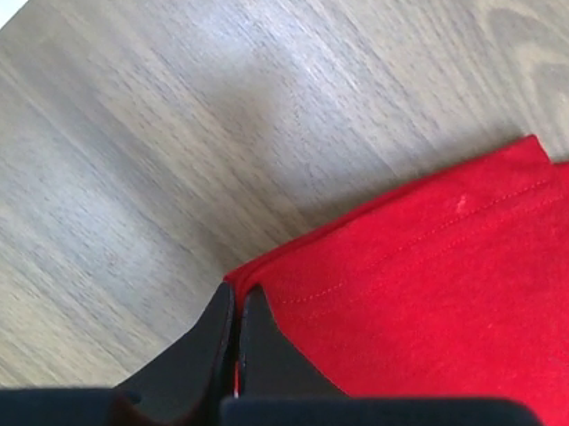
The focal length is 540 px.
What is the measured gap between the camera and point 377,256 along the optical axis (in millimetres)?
176

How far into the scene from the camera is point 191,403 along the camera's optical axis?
0.231 feet

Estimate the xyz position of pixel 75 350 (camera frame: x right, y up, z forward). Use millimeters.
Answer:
(-73, -48, 184)

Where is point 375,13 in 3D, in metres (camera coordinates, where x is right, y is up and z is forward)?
(0.028, 0.062, 0.171)

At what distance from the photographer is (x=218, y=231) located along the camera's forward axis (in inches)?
7.08

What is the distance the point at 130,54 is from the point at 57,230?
62mm

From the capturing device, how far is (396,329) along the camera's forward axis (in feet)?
0.592

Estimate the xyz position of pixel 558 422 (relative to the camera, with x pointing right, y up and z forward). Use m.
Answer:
(0.097, -0.074, 0.192)

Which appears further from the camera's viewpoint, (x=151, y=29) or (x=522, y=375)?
(x=522, y=375)

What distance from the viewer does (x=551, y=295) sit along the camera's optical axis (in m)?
0.182

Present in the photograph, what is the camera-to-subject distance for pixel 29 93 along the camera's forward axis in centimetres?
16.6

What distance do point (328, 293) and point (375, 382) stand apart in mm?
36

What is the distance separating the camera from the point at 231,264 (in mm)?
183

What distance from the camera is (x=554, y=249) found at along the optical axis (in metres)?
0.180

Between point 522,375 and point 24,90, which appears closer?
point 24,90

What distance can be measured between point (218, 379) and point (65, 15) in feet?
0.424

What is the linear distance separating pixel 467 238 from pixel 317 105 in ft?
0.213

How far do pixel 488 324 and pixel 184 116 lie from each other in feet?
0.397

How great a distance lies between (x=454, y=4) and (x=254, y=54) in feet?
0.212

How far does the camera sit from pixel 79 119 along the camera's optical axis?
0.169m
